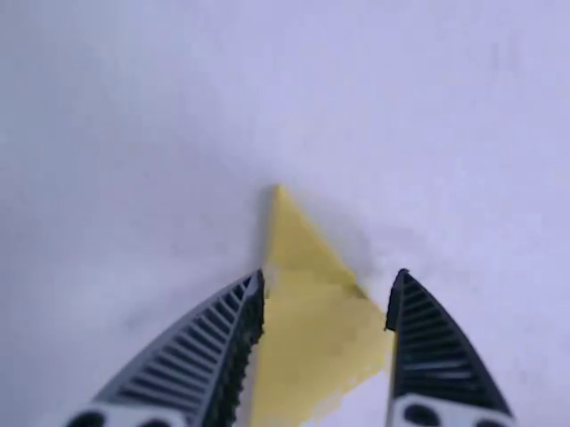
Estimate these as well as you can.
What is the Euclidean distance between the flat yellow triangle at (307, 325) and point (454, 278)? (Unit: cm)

Roughly 6 centimeters

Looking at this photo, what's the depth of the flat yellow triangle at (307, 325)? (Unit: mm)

Roughly 147 millimeters

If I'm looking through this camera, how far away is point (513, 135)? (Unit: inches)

Roughly 6 inches

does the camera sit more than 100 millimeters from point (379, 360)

Yes

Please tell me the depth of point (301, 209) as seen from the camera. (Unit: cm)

Roughly 15 centimeters

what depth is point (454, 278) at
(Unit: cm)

Roughly 15 centimeters

